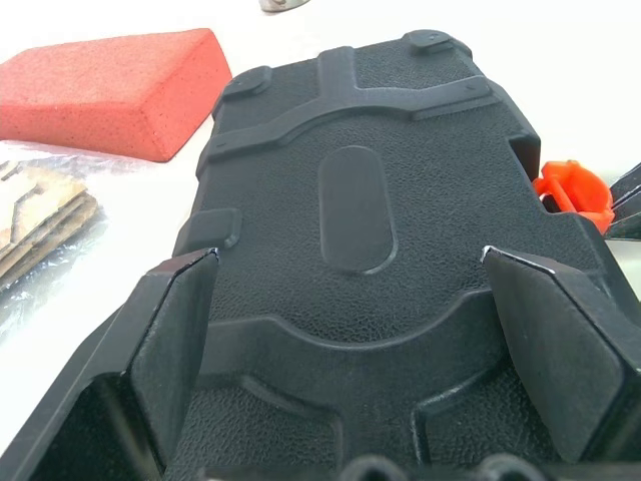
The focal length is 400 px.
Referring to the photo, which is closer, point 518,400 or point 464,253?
point 518,400

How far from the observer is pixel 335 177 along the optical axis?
13.8 centimetres

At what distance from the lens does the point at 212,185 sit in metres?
0.16

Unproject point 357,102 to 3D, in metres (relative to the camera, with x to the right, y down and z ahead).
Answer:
(0.015, -0.059, 0.167)

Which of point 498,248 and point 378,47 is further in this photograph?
point 378,47

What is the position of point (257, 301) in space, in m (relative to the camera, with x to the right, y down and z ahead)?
(-0.018, 0.017, 0.115)

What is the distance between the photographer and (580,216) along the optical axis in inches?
4.16

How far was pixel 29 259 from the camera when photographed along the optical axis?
229 mm

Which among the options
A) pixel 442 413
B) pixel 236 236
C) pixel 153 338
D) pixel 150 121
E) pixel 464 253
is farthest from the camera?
pixel 150 121

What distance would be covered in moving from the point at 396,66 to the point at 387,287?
0.415ft

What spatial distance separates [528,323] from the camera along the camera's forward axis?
78 mm

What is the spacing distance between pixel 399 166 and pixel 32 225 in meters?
0.22

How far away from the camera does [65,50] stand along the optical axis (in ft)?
1.09

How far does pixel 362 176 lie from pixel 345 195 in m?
0.01

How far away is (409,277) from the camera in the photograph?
0.11 meters

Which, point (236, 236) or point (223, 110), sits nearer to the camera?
point (236, 236)

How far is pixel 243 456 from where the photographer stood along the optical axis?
3.35 inches

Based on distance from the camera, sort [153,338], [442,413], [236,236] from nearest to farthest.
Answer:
1. [153,338]
2. [442,413]
3. [236,236]

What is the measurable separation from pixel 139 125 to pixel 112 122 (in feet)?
0.07

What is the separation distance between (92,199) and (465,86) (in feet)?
0.76

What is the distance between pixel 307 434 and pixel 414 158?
0.10 meters

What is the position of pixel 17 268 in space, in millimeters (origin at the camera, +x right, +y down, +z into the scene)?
(-176, 15, 226)

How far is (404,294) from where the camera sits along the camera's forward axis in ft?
0.34
